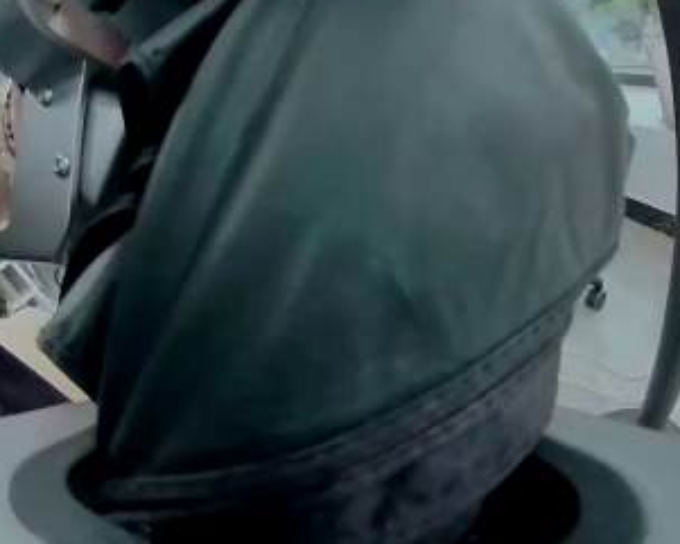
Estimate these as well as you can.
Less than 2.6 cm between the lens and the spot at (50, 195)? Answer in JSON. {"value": false}
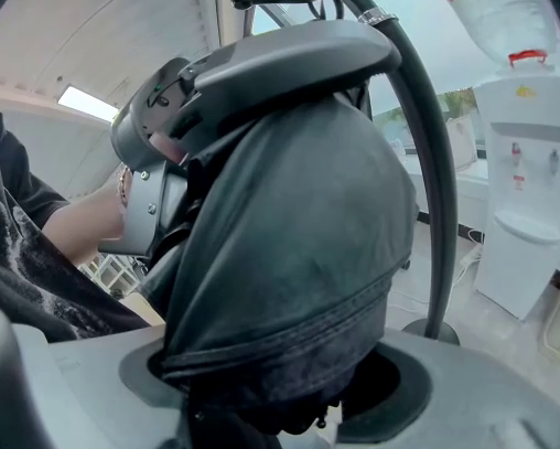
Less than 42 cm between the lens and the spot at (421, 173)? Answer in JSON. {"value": false}
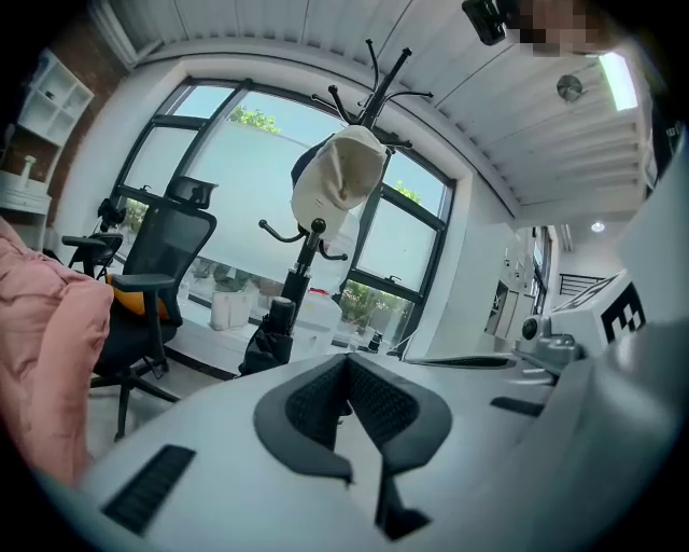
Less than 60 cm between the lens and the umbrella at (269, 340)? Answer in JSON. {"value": true}
